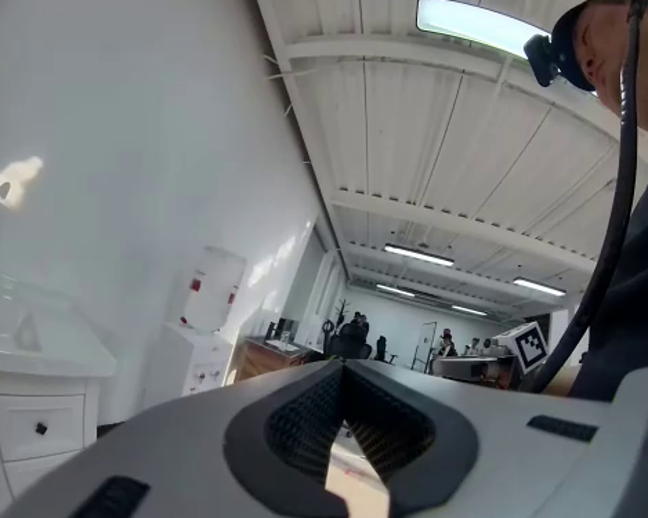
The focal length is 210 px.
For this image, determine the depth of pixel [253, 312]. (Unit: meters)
Around 2.12 m.
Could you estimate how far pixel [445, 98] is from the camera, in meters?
Around 1.24 m.
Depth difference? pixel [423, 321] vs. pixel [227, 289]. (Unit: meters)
Around 3.12 m.
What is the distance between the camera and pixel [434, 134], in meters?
Around 1.58 m.
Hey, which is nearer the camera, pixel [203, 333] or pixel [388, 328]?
Pixel [203, 333].
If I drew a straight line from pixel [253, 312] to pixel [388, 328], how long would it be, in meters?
Around 3.21 m.
